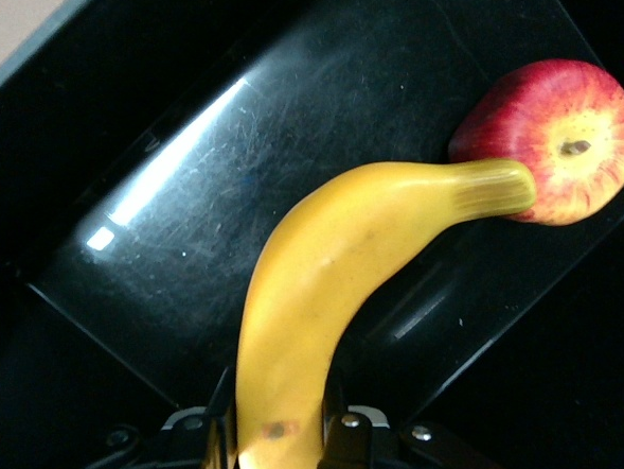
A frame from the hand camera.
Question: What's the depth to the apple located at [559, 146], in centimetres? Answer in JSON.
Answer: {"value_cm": 16.5}

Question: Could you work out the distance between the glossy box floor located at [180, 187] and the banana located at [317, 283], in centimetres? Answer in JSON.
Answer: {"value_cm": 11.0}

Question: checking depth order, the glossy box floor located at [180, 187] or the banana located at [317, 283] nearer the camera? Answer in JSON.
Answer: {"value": "banana"}

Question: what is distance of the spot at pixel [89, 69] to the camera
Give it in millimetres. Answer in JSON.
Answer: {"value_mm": 121}

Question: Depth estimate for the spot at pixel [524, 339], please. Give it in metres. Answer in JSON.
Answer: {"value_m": 0.232}

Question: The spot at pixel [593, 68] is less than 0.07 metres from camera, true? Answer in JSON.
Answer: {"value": false}

